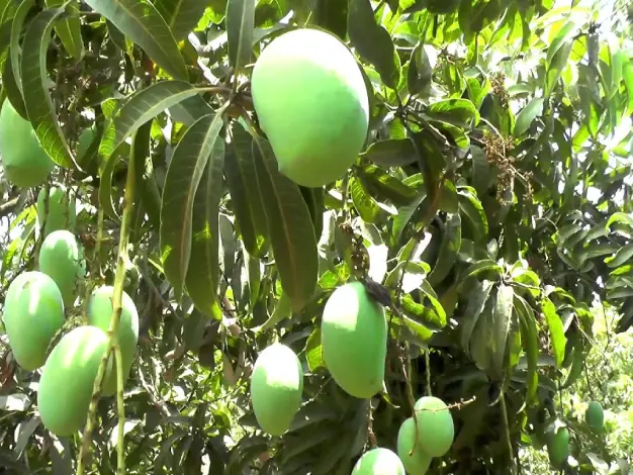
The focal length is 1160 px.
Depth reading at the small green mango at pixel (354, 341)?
1059 mm, roughly.

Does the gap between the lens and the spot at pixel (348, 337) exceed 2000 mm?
no

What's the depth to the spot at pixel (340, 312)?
Estimated at 1087 mm.

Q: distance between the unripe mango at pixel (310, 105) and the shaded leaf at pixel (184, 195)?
~146 mm

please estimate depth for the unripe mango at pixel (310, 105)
It's 804 mm away.

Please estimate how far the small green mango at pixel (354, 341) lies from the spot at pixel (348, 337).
Around 7 mm.

